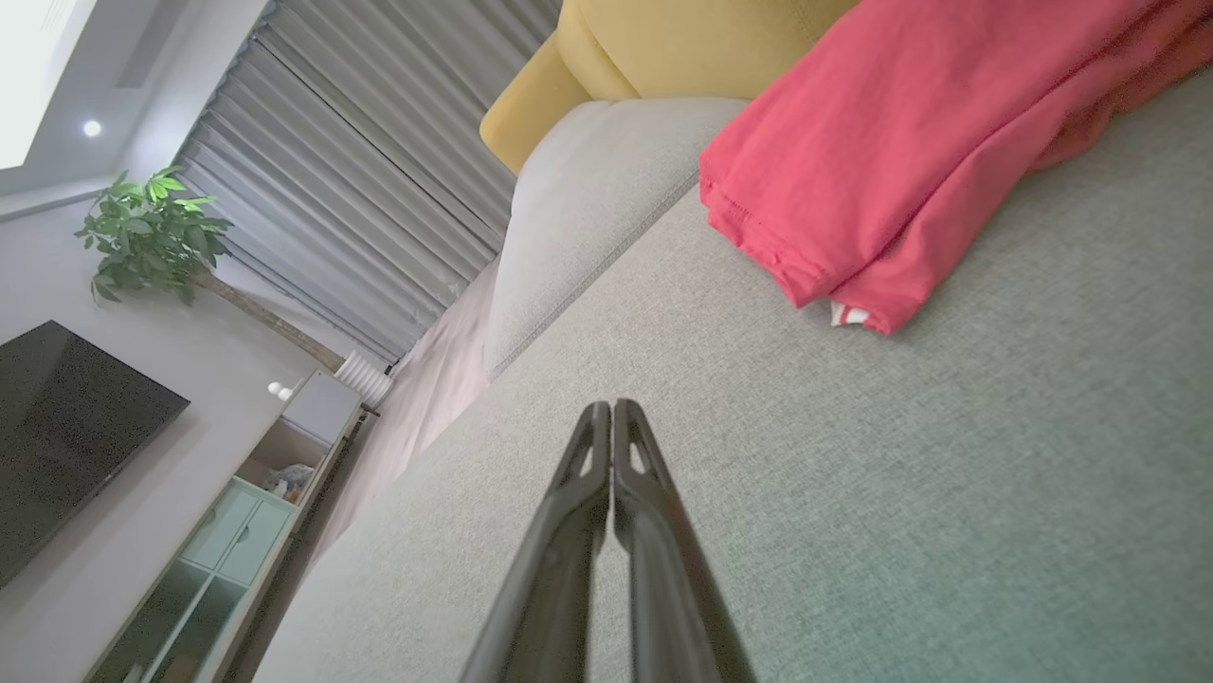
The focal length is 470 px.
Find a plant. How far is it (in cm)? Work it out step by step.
Pixel: (151, 233)
Opposite edges: (106, 298), (187, 192)
Apparent span = sqrt((187 - 106)^2 + (298 - 192)^2) = 133 px
Real span ≈ 77.9 cm
Distance = focal length * real span / apparent span = 470 * 77.9 / 133 = 275.3 cm
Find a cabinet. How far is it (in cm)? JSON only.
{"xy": [246, 530], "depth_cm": 200.7}
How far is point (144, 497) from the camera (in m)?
2.062
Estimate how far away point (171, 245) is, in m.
2.667
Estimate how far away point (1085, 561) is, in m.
0.106
